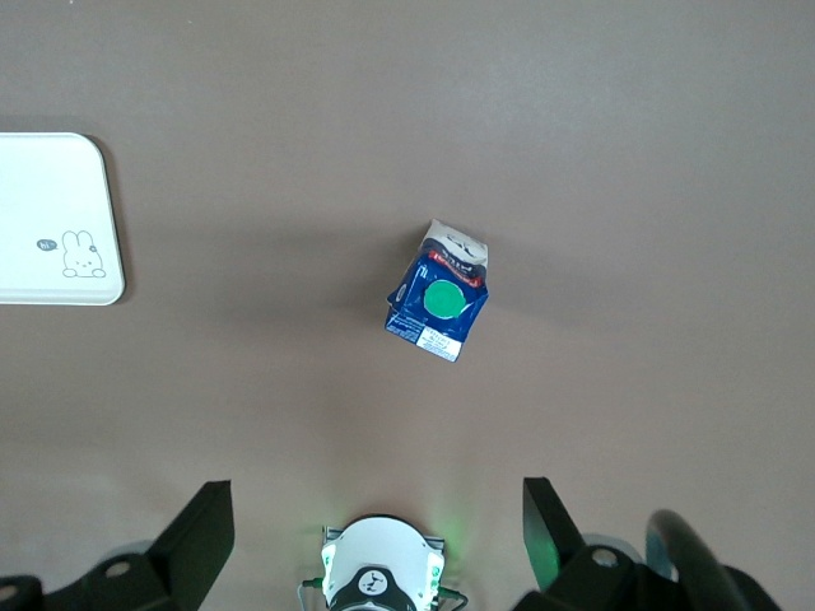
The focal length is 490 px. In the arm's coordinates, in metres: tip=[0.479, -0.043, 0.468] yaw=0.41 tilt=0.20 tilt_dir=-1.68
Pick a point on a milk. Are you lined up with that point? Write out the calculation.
Milk: at (438, 306)
Going straight down, the gripper lands at: (426, 284)
Gap right in the image ≈ 0.011 m
Gap up in the image ≈ -0.018 m
Image right, in the arm's axes = (cos(yaw), sin(yaw)) = (cos(0.41), sin(0.41)) = (0.917, 0.399)
Image up, in the arm's axes = (-sin(yaw), cos(yaw)) = (-0.399, 0.917)
Move = gap right × image right + gap up × image up = 0.011 × (0.917, 0.399) + (-0.018) × (-0.399, 0.917) = (0.017, -0.012) m
Goal = tip + move = (0.479, -0.043) + (0.017, -0.012) = (0.496, -0.055) m
Distance to move = √(0.017² + (-0.012)²) = 0.021 m
Lined up (within 0.02 m)? 0.021 ≥ 0.02, so no
